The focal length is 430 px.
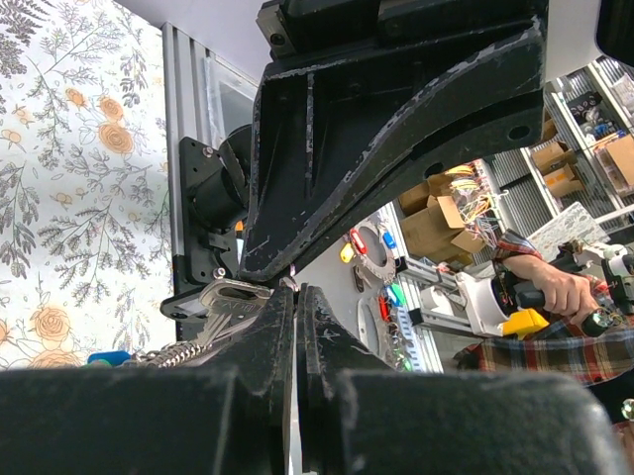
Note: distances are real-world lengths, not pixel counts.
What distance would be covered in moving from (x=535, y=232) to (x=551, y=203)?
0.37 meters

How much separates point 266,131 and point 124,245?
1.007ft

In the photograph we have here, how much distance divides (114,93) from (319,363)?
51.1 cm

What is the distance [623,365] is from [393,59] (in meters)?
1.10

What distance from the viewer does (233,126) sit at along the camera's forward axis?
2.126ft

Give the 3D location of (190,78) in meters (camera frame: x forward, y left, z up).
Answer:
(0.616, 0.184, 0.231)

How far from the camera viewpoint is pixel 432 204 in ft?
10.31

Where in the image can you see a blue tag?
[108, 357]

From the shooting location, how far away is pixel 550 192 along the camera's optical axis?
368.8 cm

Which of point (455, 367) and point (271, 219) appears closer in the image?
point (271, 219)

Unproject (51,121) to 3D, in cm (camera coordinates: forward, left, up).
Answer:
(41.2, 26.3, 11.5)

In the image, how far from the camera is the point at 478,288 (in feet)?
3.42

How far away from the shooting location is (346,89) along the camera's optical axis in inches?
6.30

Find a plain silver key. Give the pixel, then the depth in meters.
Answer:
(228,300), 0.149 meters

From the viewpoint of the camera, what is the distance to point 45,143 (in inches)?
15.63

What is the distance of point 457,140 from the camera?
154mm

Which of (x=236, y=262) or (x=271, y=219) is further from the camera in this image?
(x=236, y=262)

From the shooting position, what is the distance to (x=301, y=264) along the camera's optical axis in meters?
0.16
